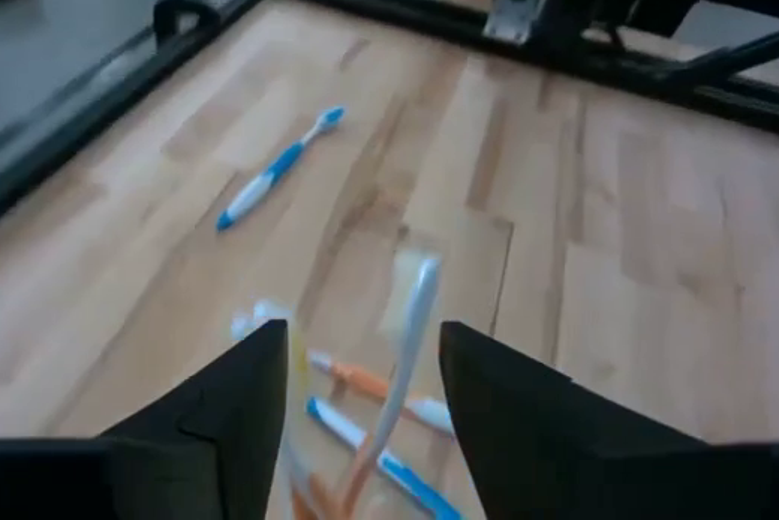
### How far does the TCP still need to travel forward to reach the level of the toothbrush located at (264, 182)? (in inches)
11.6 inches

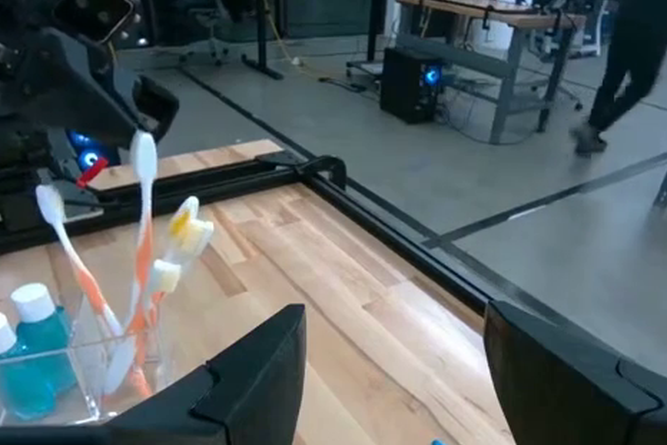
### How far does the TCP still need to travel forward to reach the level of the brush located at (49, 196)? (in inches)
9.8 inches

